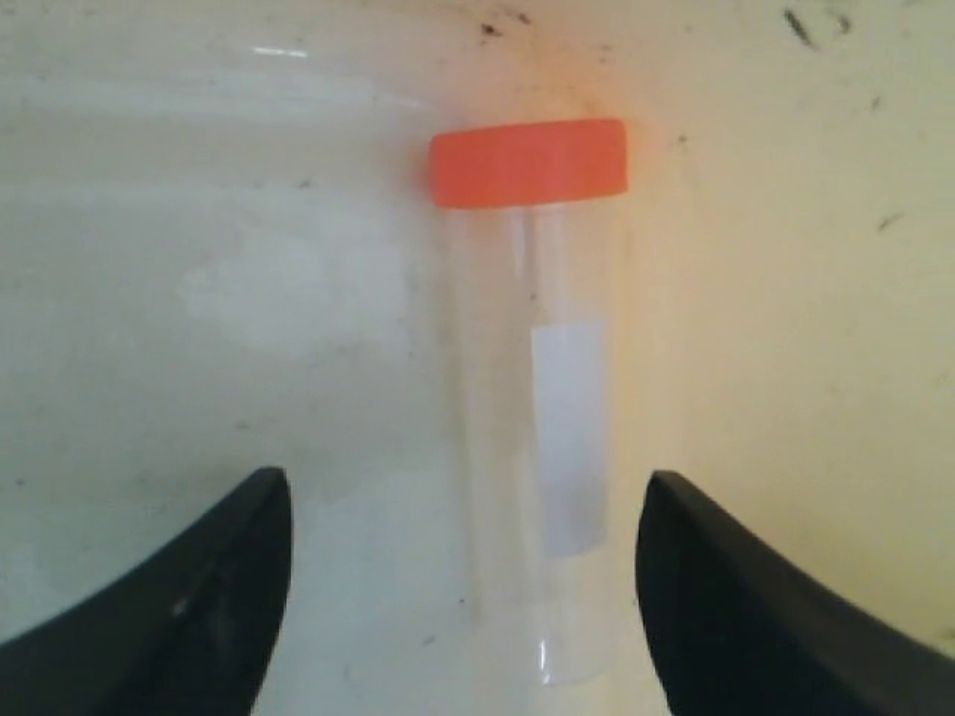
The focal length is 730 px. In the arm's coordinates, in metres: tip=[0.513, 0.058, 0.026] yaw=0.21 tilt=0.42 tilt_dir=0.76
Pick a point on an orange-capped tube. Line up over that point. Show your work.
Orange-capped tube: pixel (539, 567)
Where the gripper would land: (423, 470)
Offset right in the picture ≈ 0.026 m
Offset up in the picture ≈ -0.024 m
Picture right, in the arm's axes = (cos(yaw), sin(yaw)) = (cos(0.21), sin(0.21)) = (0.978, 0.208)
Picture up, in the arm's axes = (-sin(yaw), cos(yaw)) = (-0.208, 0.978)
Move = offset right · picture right + offset up · picture up = 0.026 · (0.978, 0.208) + (-0.024) · (-0.208, 0.978) = (0.030, -0.018) m
Target = tip + move = (0.513, 0.058) + (0.030, -0.018) = (0.543, 0.040) m
Distance to move = √(0.030² + (-0.018)²) = 0.035 m
Lined up to begin with (within 0.02 m)? 0.035 ≥ 0.02, so no
